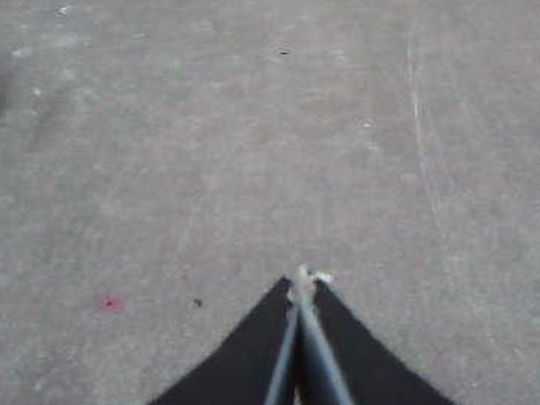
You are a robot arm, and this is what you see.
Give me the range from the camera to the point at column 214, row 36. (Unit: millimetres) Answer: Approximately 509 millimetres.
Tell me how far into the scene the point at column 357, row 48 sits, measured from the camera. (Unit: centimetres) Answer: Approximately 49.4 centimetres.
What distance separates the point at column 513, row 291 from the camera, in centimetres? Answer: Approximately 29.6 centimetres.
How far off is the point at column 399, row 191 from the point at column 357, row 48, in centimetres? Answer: Approximately 17.8 centimetres.
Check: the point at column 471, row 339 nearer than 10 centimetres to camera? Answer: No.
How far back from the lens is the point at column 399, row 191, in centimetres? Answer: Approximately 35.3 centimetres.
